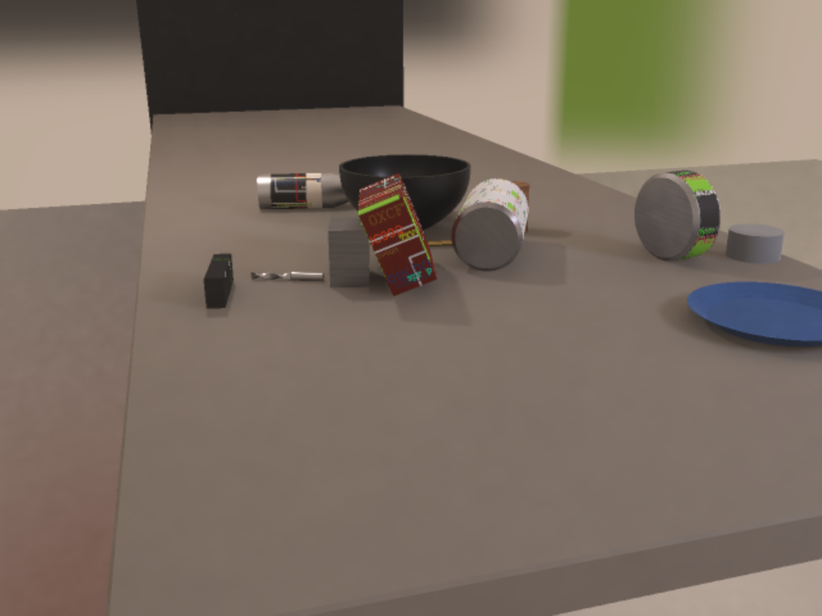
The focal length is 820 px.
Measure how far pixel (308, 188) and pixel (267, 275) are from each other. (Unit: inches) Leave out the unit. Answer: 10.8
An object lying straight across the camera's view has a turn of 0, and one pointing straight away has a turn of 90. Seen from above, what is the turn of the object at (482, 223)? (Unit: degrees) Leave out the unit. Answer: 80
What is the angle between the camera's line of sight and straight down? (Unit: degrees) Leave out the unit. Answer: 70
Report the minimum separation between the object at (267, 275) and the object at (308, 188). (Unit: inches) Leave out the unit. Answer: 10.4
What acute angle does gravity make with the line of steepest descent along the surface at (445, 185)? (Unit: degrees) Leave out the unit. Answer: 6
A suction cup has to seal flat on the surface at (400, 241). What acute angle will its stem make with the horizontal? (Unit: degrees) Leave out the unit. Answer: 0
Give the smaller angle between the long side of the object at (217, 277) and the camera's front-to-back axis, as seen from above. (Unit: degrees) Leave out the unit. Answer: 6
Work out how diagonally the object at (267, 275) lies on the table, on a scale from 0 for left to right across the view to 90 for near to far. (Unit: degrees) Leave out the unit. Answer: 5
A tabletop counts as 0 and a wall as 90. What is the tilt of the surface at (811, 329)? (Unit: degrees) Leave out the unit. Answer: 0
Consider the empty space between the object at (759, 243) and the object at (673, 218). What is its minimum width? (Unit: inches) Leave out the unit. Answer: 1.2
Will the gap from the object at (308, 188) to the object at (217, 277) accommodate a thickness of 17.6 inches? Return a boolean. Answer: false
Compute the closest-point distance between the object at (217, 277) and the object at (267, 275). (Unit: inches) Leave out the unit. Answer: 0.6
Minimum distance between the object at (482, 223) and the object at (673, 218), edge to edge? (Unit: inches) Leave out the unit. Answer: 4.2
